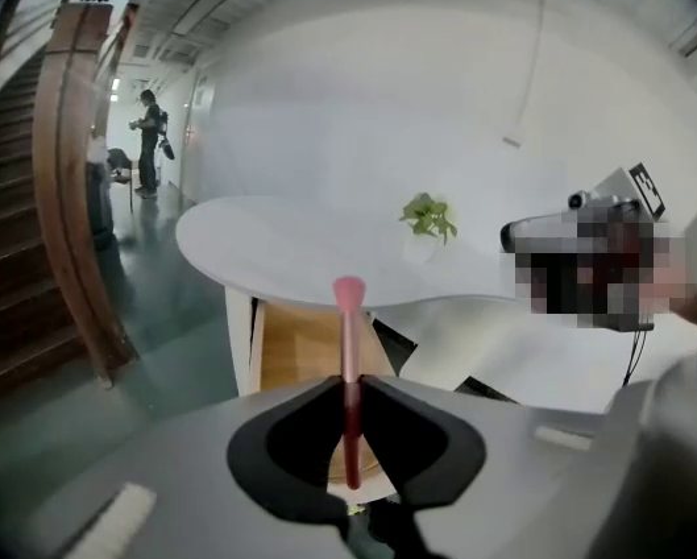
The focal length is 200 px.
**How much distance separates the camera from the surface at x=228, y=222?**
34.5 centimetres.

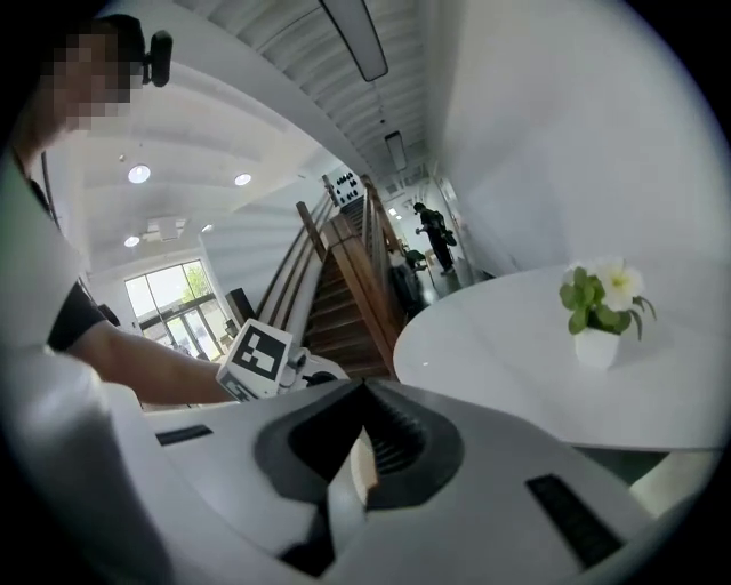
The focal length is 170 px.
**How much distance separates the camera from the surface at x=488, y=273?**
246.5 centimetres.

